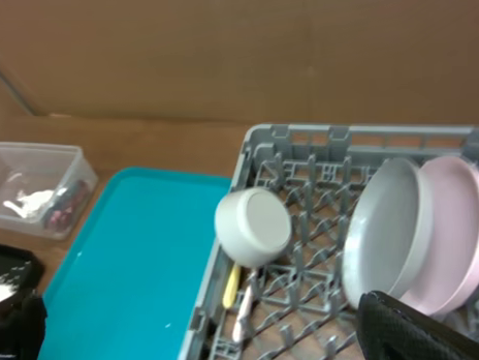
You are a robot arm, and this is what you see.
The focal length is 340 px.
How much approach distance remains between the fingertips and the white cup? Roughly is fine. about 32 centimetres
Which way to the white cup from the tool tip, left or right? right
